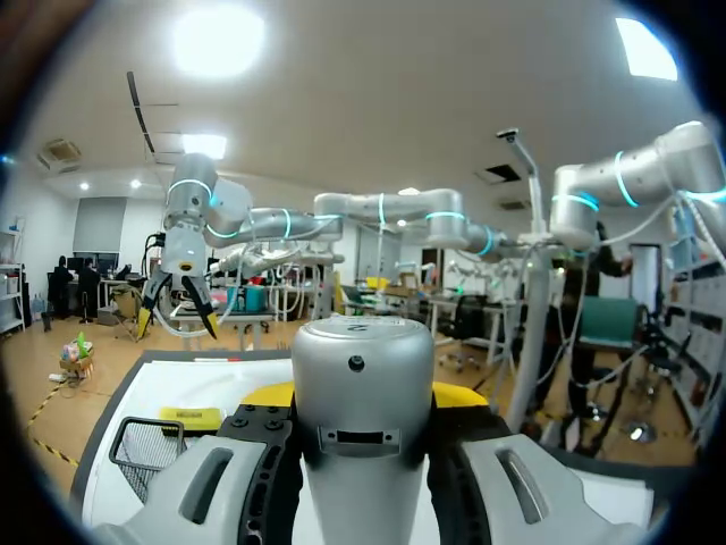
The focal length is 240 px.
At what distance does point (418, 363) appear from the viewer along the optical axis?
7.3cm

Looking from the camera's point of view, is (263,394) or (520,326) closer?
(263,394)

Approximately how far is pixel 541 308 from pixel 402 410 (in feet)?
3.303

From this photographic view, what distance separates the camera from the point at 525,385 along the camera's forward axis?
82.4 centimetres

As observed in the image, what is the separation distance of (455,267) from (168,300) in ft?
16.767

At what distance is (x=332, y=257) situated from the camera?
216.2 cm

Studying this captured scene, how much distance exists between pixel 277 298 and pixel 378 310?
287.9cm

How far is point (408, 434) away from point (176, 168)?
22.76 inches

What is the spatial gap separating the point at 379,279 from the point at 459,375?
284.4 cm

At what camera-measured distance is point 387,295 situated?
483.9cm

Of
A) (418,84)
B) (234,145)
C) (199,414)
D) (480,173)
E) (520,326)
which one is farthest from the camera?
(520,326)

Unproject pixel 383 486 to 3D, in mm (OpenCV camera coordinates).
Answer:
(5, 74, 63)

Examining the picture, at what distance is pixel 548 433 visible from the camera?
2.458 feet

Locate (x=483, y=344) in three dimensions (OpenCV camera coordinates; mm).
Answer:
(1749, 968, 3281)

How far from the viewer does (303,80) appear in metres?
1.455

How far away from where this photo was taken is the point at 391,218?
29.98 inches

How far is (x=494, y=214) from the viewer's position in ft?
14.724

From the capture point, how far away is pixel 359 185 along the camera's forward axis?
3.966 m

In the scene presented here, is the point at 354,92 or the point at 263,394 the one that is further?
the point at 354,92

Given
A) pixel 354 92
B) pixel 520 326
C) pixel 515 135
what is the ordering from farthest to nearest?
pixel 520 326
pixel 354 92
pixel 515 135

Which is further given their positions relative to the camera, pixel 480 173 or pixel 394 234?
pixel 394 234

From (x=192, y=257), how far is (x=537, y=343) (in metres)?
1.144

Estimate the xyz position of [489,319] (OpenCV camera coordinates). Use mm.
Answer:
(1516, 486, 2734)
